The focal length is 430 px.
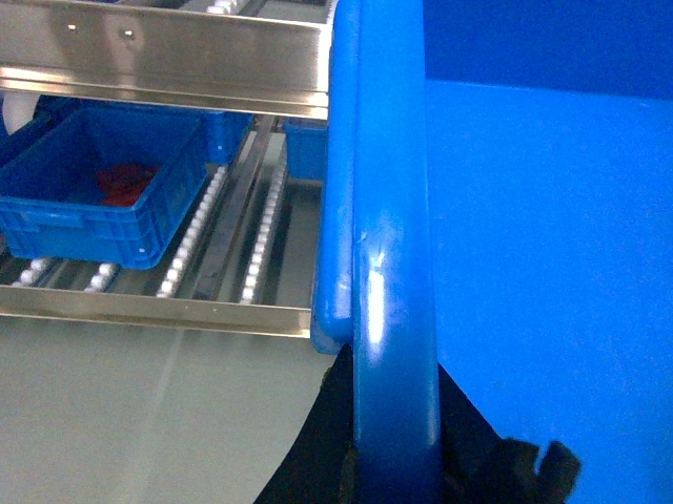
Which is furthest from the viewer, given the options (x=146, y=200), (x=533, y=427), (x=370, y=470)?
(x=146, y=200)

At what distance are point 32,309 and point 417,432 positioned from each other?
1059 millimetres

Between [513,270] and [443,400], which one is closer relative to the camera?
[443,400]

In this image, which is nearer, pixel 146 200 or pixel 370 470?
pixel 370 470

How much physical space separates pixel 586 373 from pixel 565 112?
0.175 metres

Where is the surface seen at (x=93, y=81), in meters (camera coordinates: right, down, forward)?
(-0.294, -0.212, 0.489)

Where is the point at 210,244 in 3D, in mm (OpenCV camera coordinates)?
(-312, -44, 981)

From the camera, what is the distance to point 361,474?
2.73 inches

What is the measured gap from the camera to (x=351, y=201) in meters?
0.087

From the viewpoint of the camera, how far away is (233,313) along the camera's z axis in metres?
0.868

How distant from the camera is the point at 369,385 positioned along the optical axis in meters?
0.072

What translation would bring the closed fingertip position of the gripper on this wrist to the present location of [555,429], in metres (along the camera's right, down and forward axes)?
(0.098, 0.062, 0.114)

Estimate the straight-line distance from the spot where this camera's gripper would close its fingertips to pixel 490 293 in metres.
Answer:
0.157

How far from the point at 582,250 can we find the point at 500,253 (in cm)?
5.2

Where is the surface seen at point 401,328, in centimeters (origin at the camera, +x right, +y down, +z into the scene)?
(1.0, 1.2, 7.5)

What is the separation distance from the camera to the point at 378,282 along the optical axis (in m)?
0.078

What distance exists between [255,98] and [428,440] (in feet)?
1.631

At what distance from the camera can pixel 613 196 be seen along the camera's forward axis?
0.268m

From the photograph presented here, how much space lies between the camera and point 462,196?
0.852 feet

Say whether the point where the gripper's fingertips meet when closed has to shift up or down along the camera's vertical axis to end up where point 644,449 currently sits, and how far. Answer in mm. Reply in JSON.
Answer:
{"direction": "down", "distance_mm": 72}

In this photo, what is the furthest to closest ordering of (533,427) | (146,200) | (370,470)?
1. (146,200)
2. (533,427)
3. (370,470)

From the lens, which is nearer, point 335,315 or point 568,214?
point 335,315

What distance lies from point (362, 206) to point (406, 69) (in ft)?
0.109

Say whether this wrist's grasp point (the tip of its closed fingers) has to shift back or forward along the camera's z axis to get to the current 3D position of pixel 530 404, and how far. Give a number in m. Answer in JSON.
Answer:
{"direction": "forward", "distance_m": 0.118}

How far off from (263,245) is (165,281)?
0.235 meters

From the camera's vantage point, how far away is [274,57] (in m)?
0.465

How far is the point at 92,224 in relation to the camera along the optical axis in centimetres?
85.1
